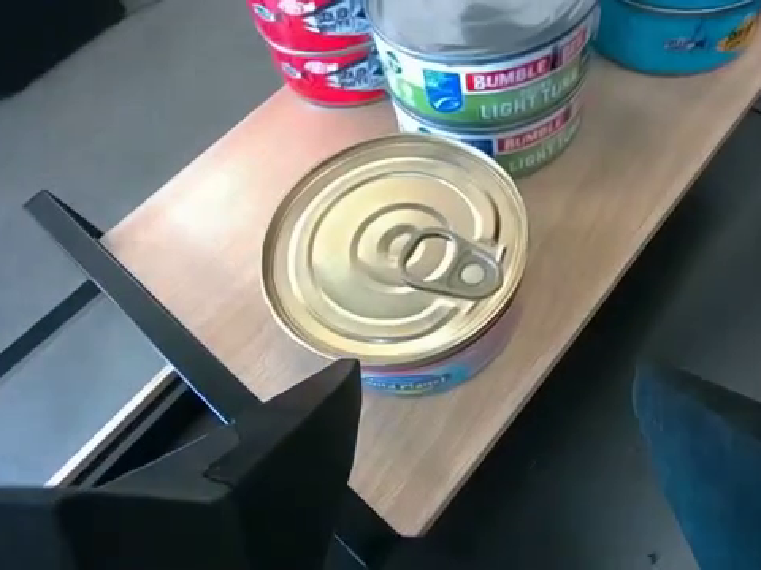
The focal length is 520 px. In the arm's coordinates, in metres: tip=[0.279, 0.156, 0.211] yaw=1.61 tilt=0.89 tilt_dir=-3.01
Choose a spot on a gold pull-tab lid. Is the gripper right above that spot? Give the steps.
Gold pull-tab lid: pixel (471, 279)
Where the gripper would land: (517, 512)
Error right in the image ≈ -0.007 m
Error up in the image ≈ 0.042 m
Image right, in the arm's axes = (cos(yaw), sin(yaw)) = (cos(1.61), sin(1.61)) = (-0.039, 0.999)
Image up, in the arm's axes = (-sin(yaw), cos(yaw)) = (-0.999, -0.039)
Move = error right × image right + error up × image up = -0.007 × (-0.039, 0.999) + 0.042 × (-0.999, -0.039) = (-0.042, -0.009) m
New position = tip + move = (0.279, 0.156) + (-0.042, -0.009) = (0.237, 0.147) m
Distance to move = √((-0.042)² + (-0.009)²) = 0.043 m
Lined up (within 0.02 m)? 0.043 ≥ 0.02, so no
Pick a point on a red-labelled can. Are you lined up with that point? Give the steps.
Red-labelled can: pixel (338, 78)
Where the gripper would land: (517, 512)
Error right in the image ≈ -0.069 m
Error up in the image ≈ 0.169 m
Image right, in the arm's axes = (cos(yaw), sin(yaw)) = (cos(1.61), sin(1.61)) = (-0.039, 0.999)
Image up, in the arm's axes = (-sin(yaw), cos(yaw)) = (-0.999, -0.039)
Move = error right × image right + error up × image up = -0.069 × (-0.039, 0.999) + 0.169 × (-0.999, -0.039) = (-0.166, -0.076) m
New position = tip + move = (0.279, 0.156) + (-0.166, -0.076) = (0.113, 0.080) m
Distance to move = √((-0.166)² + (-0.076)²) = 0.183 m
Lined up (within 0.02 m)? 0.183 ≥ 0.02, so no
